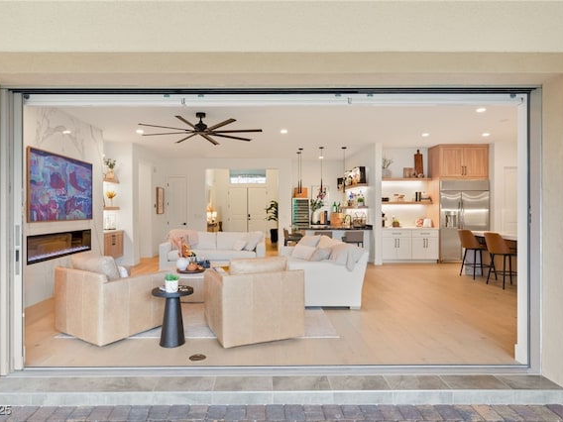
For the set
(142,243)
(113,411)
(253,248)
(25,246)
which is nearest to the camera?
(113,411)

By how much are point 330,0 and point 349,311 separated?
356 centimetres

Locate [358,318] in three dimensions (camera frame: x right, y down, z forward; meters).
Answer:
(0.92, 1.29, 4.57)

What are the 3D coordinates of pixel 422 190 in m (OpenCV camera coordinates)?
(3.51, -0.51, 9.53)

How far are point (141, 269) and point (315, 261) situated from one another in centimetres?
440

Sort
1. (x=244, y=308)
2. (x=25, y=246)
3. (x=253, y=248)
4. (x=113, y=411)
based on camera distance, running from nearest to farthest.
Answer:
1. (x=113, y=411)
2. (x=244, y=308)
3. (x=25, y=246)
4. (x=253, y=248)

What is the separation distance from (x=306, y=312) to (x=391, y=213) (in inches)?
219

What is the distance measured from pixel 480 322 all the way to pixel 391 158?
5.68m

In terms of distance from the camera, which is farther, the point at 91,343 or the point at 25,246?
the point at 25,246

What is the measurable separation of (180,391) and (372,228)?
7.01 metres

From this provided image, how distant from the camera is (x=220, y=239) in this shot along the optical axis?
7.98 m

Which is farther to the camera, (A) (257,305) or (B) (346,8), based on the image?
(A) (257,305)

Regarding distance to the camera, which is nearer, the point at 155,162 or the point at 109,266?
the point at 109,266

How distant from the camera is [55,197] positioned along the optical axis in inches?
223

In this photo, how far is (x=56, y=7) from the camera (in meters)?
2.69

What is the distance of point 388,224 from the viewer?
950cm

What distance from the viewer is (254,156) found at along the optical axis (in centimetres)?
1048

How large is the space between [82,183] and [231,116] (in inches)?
111

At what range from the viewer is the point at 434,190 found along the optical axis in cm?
910

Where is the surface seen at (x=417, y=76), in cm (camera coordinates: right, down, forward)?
(102, -100, 287)

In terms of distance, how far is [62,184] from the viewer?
5.87m

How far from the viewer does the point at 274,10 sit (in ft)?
8.98

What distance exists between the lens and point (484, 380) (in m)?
2.90
